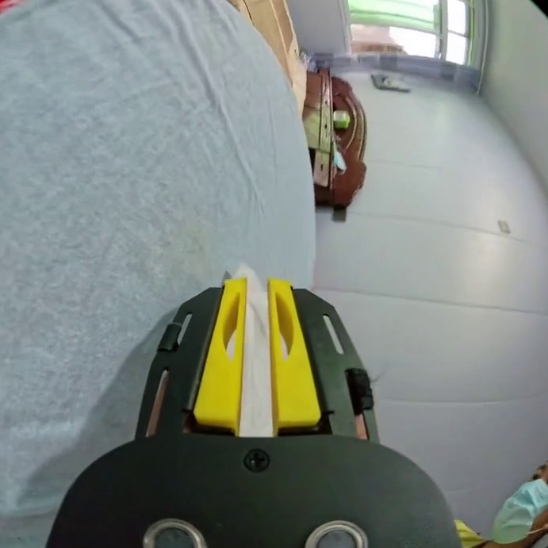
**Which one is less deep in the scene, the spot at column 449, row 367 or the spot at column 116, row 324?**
the spot at column 116, row 324

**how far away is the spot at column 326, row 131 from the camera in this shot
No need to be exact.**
1647 mm

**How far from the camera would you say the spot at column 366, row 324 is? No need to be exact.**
1256 mm

